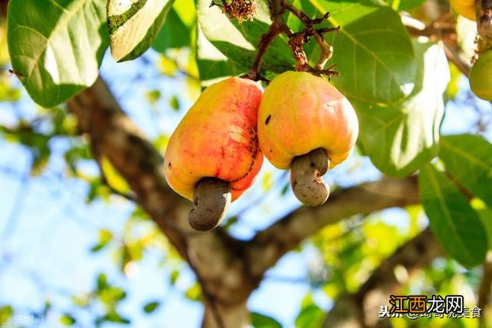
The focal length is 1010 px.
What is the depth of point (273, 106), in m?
0.609
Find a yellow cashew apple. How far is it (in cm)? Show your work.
Position in the image: (215, 150)
Edges: (192, 226), (237, 77)
Apparent size = √((237 − 192)² + (226 − 77)²) = 156 px
True size ≈ 9.5 cm
Distance = focal length × true size ÷ apparent size = 1010 × 9.5 ÷ 156 = 61.5 cm
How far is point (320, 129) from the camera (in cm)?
59.5
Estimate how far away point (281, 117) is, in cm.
59.9
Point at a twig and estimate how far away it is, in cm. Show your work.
Position in the image: (262, 52)
Edges: (250, 79), (274, 23)
Apparent size = √((274 − 250)² + (79 − 23)²) = 61 px
True size ≈ 4.0 cm
Distance = focal length × true size ÷ apparent size = 1010 × 4.0 ÷ 61 = 66.2 cm
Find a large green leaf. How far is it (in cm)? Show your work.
Position in the image: (407, 119)
Edges: (380, 168), (443, 51)
Apparent size = √((443 − 380)² + (168 − 51)²) = 133 px
True size ≈ 10.4 cm
Distance = focal length × true size ÷ apparent size = 1010 × 10.4 ÷ 133 = 79.0 cm
